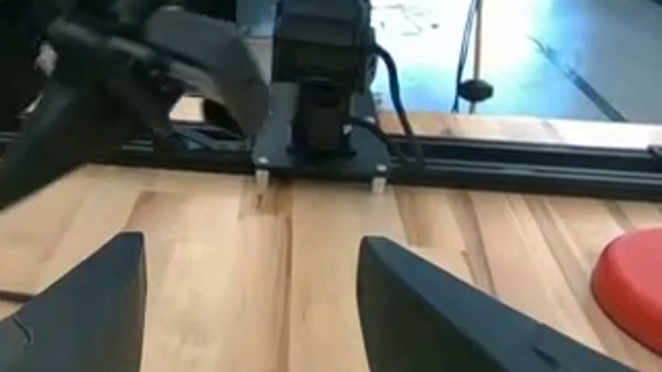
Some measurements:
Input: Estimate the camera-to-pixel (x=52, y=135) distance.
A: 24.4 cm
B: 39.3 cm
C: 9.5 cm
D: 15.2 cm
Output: A
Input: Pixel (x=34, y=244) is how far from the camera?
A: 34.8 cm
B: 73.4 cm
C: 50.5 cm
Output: C
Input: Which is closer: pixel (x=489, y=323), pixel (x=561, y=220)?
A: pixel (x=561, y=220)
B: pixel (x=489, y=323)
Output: B
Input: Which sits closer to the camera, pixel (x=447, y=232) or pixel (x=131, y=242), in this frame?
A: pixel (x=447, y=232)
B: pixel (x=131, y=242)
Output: B
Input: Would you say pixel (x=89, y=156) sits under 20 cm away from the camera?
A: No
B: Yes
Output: A
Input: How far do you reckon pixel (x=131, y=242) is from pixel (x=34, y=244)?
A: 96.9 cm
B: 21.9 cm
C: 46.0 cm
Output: C
